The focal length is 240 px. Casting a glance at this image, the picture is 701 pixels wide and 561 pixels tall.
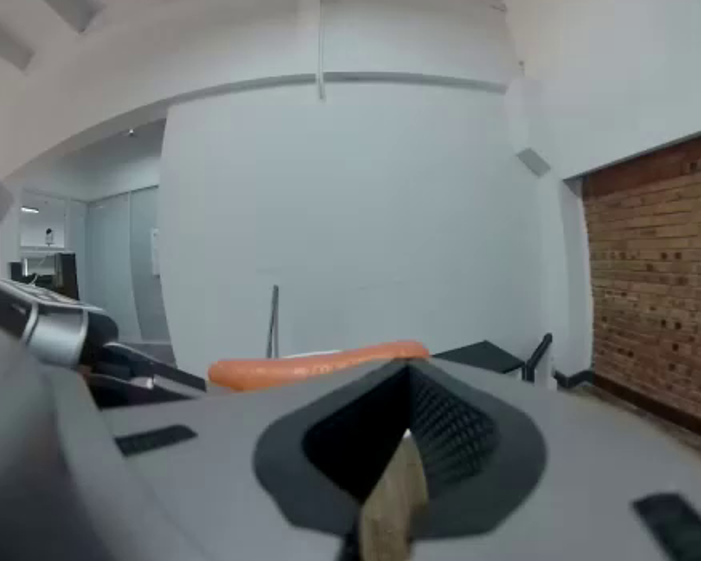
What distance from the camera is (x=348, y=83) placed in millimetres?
1152

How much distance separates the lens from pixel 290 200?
1250 millimetres

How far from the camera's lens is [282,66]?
3.597 feet

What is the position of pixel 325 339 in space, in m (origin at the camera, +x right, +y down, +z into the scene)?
(-0.135, 0.315, 1.330)

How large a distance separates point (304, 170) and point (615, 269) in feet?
6.15

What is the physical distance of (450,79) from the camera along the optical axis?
1073mm

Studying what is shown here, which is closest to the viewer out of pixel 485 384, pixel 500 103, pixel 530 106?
pixel 485 384

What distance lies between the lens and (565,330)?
1.15 meters

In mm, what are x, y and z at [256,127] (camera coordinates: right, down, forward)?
(-574, -834, 1208)

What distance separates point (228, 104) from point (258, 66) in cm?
29.0

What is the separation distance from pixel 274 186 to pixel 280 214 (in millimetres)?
161

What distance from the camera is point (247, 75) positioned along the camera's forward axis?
3.640 feet

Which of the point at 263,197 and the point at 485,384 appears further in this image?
the point at 263,197

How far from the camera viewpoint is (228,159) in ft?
4.06

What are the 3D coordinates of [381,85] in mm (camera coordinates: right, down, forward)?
(130, -1149, 1144)

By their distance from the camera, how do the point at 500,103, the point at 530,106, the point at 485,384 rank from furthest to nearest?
the point at 500,103, the point at 530,106, the point at 485,384

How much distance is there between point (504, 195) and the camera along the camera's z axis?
119.5cm

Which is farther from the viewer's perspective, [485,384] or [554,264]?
[554,264]

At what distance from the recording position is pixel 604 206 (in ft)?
2.83

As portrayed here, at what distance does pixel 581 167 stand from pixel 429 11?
1511mm

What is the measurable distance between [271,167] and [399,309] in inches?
40.84

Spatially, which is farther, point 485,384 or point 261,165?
point 261,165

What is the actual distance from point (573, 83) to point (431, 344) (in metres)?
1.76
